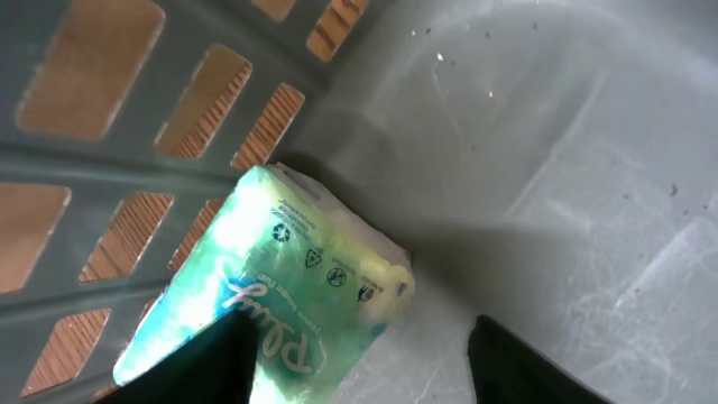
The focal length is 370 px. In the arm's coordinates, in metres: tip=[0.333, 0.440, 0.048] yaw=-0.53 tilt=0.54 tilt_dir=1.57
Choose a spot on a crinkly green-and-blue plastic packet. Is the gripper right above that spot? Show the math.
Crinkly green-and-blue plastic packet: at (290, 262)
Going straight down, the gripper lands at: (356, 331)
Error right in the picture ≈ -0.013 m
Error up in the picture ≈ 0.019 m
Picture right, in the arm's axes = (cos(yaw), sin(yaw)) = (cos(-0.53), sin(-0.53)) = (0.863, -0.506)
Picture up, in the arm's axes = (-sin(yaw), cos(yaw)) = (0.506, 0.863)
Move = error right · picture right + error up · picture up = -0.013 · (0.863, -0.506) + 0.019 · (0.506, 0.863) = (-0.002, 0.023) m
Goal = tip + move = (0.333, 0.440) + (-0.002, 0.023) = (0.331, 0.463) m
Distance to move = √((-0.002)² + 0.023²) = 0.023 m
Lined up (within 0.02 m)? 0.023 ≥ 0.02, so no
